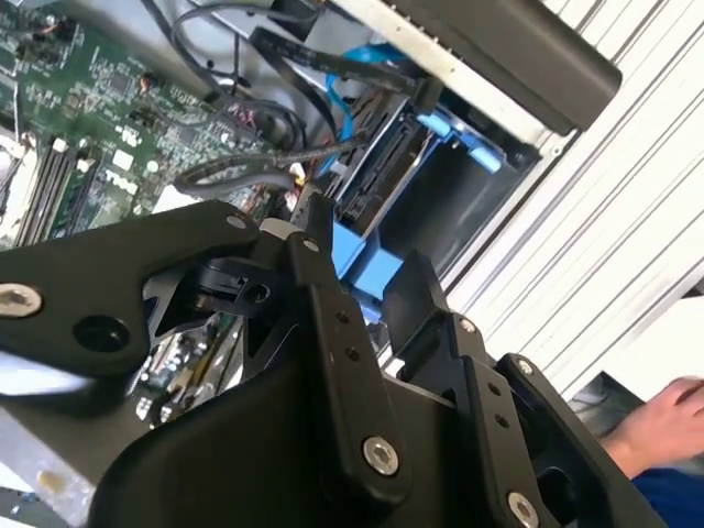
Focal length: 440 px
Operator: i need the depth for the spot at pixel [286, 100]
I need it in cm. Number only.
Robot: 33.9
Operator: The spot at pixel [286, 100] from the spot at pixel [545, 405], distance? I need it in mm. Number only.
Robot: 300
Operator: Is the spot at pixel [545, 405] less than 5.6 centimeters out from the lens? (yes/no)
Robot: No.
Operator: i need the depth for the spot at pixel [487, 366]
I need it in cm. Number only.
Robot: 10.3
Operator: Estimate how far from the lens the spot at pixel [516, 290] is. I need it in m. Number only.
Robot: 0.424
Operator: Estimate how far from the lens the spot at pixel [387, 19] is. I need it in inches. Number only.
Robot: 7.0
